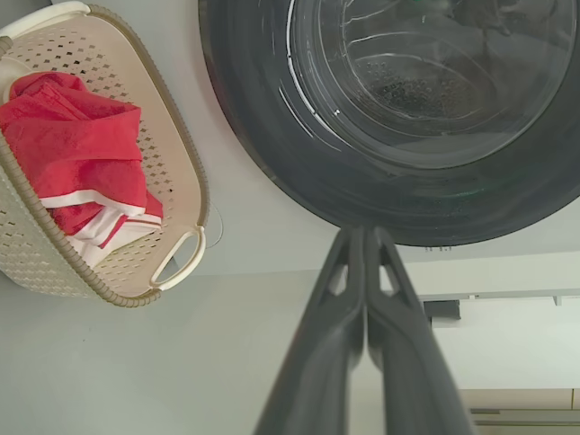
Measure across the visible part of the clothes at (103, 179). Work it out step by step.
Actual size ≈ 20.5 cm
Endpoints: (43, 73), (137, 239)
Size in the image = sqrt((137 - 43)^2 + (239 - 73)^2) = 191 px
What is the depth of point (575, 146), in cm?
47.5
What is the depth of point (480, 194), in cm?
52.7
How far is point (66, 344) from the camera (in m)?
0.555
